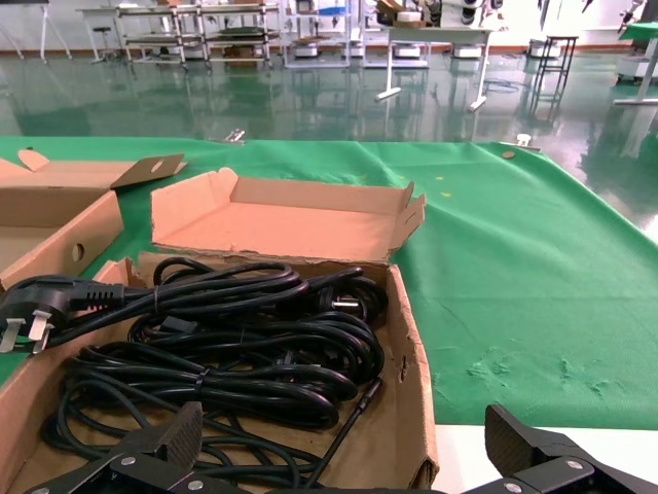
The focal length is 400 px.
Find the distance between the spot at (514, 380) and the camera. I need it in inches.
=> I'd estimate 11.3 inches.
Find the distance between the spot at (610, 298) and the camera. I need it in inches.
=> I'd estimate 14.0 inches.
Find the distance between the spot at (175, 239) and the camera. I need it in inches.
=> I'd estimate 15.9 inches.
